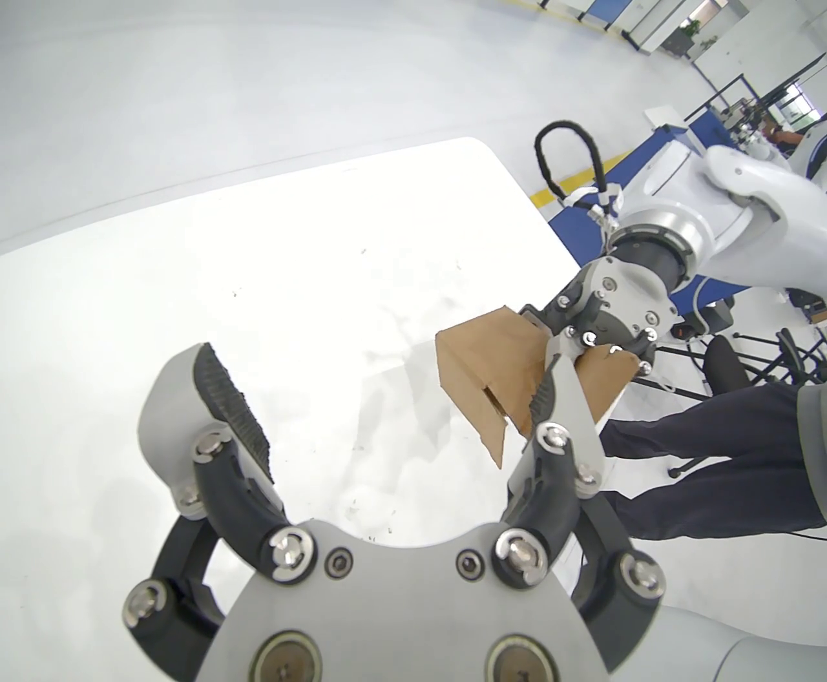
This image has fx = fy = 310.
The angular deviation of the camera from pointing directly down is 34 deg.
